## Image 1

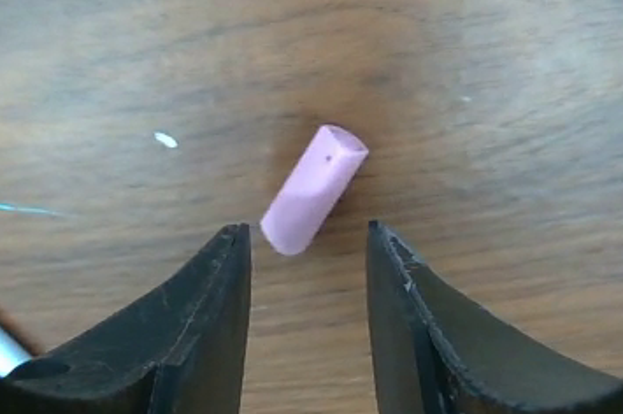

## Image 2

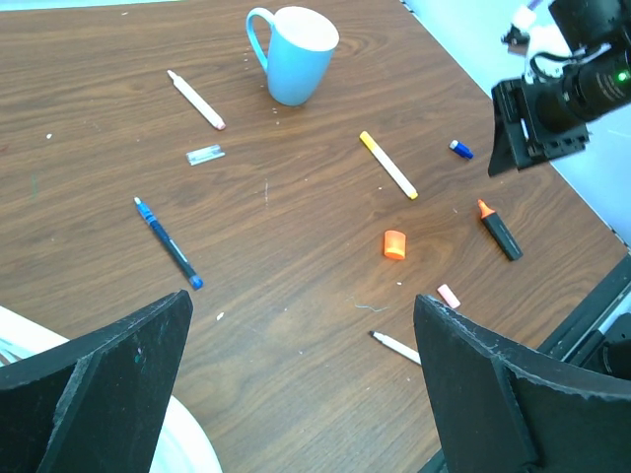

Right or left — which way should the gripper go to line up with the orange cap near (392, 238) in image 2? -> right
